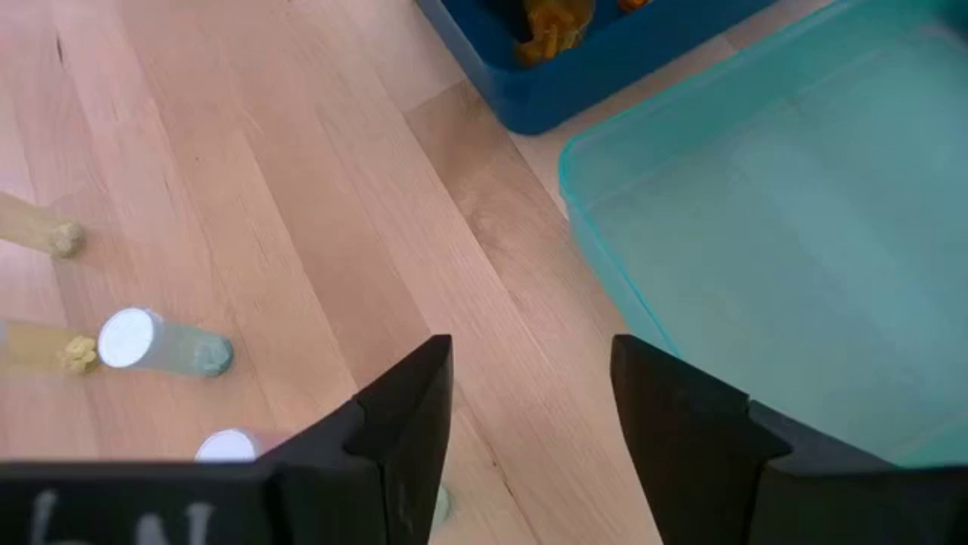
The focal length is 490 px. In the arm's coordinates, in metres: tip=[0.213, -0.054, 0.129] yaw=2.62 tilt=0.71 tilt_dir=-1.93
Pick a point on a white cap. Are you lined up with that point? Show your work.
White cap: pixel (129, 332)
Going straight down, the gripper lands at: (545, 403)
Gap right in the picture ≈ -0.173 m
Gap up in the picture ≈ 0.026 m
Picture right, in the arm's axes = (cos(yaw), sin(yaw)) = (cos(2.62), sin(2.62)) = (-0.867, 0.498)
Picture up, in the arm's axes = (-sin(yaw), cos(yaw)) = (-0.498, -0.867)
Move = gap right × picture right + gap up × picture up = -0.173 × (-0.867, 0.498) + 0.026 × (-0.498, -0.867) = (0.137, -0.109) m
New position = tip + move = (0.213, -0.054) + (0.137, -0.109) = (0.350, -0.163) m
Distance to move = √(0.137² + (-0.109)²) = 0.175 m
Lined up (within 0.02 m)? 0.175 ≥ 0.02, so no
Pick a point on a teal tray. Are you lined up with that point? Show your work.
Teal tray: pixel (764, 194)
Going straight down, the gripper lands at: (545, 403)
Gap right in the picture ≈ 0.116 m
Gap up in the picture ≈ 0.103 m
Picture right, in the arm's axes = (cos(yaw), sin(yaw)) = (cos(2.62), sin(2.62)) = (-0.867, 0.498)
Picture up, in the arm's axes = (-sin(yaw), cos(yaw)) = (-0.498, -0.867)
Move = gap right × picture right + gap up × picture up = 0.116 × (-0.867, 0.498) + 0.103 × (-0.498, -0.867) = (-0.152, -0.032) m
New position = tip + move = (0.213, -0.054) + (-0.152, -0.032) = (0.061, -0.086) m
Distance to move = √((-0.152)² + (-0.032)²) = 0.155 m
Lined up (within 0.02 m)? 0.155 ≥ 0.02, so no
